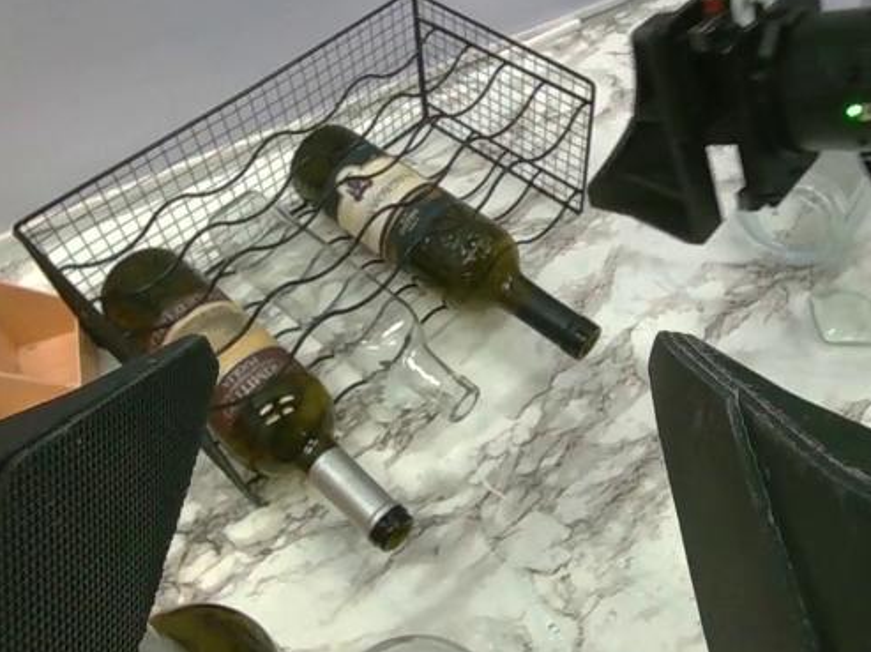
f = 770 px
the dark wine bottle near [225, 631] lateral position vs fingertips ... Left by 8.6 centimeters
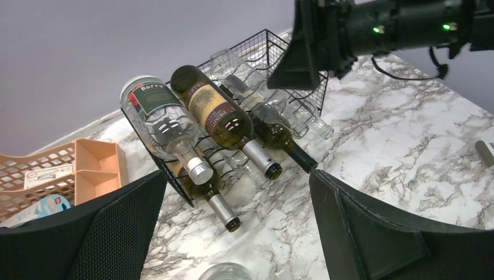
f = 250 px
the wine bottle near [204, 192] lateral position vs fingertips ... Left by 7.4 centimeters
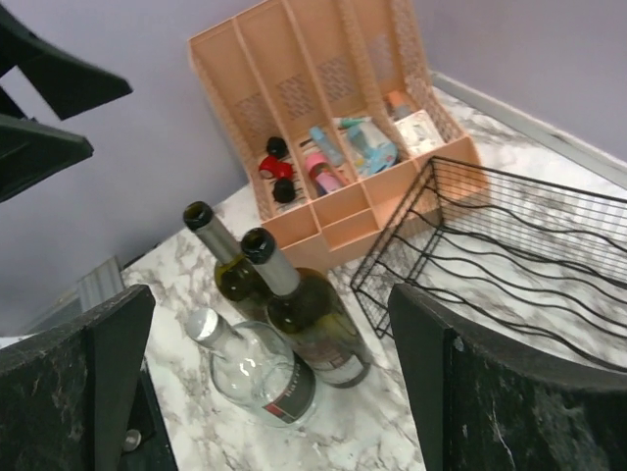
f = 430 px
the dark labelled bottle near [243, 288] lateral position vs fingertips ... Left by 4.1 centimeters
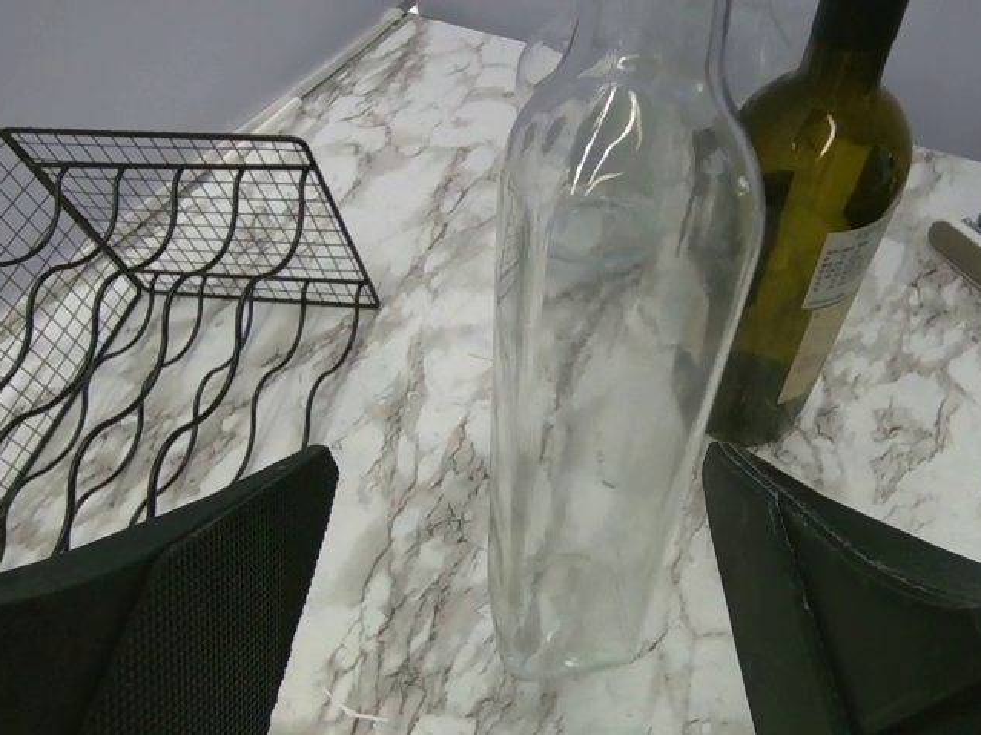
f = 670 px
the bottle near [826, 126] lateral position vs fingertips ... Right by 11.0 centimeters
